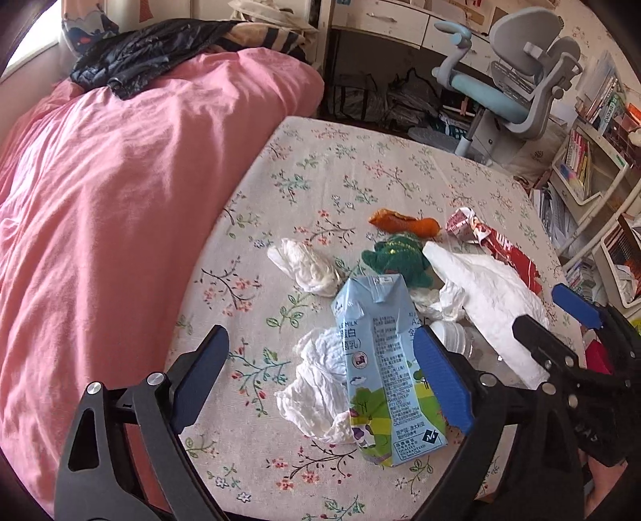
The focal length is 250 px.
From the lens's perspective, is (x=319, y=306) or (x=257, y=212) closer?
(x=319, y=306)

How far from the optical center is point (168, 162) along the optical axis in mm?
204

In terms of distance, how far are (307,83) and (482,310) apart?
55.7cm

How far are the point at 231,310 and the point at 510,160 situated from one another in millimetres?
1136

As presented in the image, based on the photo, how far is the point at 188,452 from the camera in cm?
11.1

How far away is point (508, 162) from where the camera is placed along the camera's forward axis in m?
0.756

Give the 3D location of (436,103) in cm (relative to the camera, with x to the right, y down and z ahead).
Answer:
(75.5, -100.9, 122.0)

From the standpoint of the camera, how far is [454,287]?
0.164m

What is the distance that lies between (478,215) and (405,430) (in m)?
0.296

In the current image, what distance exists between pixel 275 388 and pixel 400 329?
0.308ft

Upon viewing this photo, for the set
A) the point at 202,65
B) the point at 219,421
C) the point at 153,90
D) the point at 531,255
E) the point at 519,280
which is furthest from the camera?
the point at 202,65

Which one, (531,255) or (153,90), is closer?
(531,255)

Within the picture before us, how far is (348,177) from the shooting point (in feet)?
0.945

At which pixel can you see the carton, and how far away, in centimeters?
(387, 369), 13.7 centimeters

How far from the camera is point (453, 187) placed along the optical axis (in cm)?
31.6

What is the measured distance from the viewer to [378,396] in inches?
4.99

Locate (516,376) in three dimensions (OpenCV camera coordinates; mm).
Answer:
(197, 116, 167)

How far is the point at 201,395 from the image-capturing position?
76 millimetres
